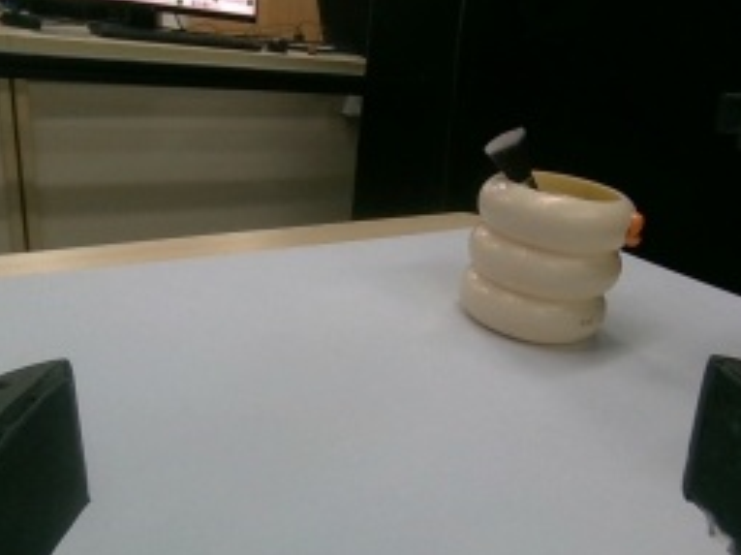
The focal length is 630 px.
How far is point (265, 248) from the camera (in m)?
0.583
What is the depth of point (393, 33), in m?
1.382
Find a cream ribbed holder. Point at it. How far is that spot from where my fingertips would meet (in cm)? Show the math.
Where the fingertips would meet: pixel (374, 382), depth ≈ 11.4 cm
Cream ribbed holder: pixel (553, 231), depth ≈ 38.7 cm
Forward = object depth − fingertip depth = 38.7 − 11.4 = 27.3 cm
Right of the fingertips ≈ 13.4 cm
Down from the fingertips ≈ -7.5 cm
Total distance = √(forward² + right² + down²) = √(27.3² + 13.4² + (-7.5)²) = 31.3 cm
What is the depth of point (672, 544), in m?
0.267
